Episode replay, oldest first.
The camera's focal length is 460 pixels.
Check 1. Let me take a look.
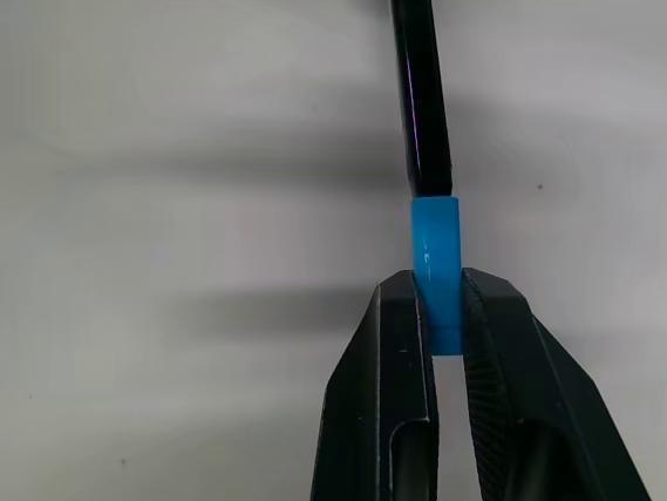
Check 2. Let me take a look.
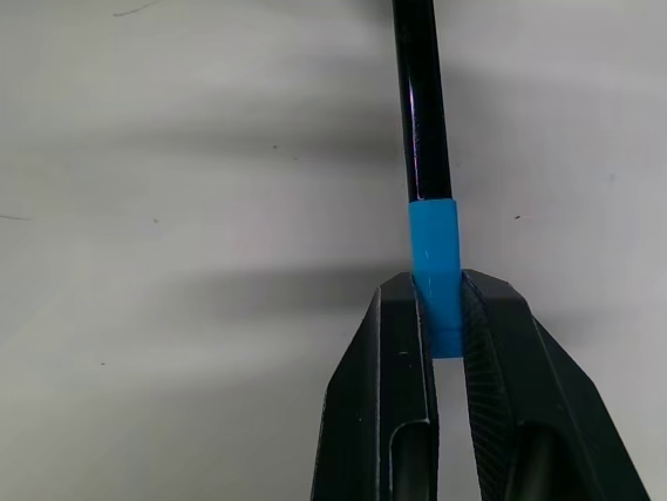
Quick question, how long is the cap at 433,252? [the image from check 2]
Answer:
close to 1.3 inches
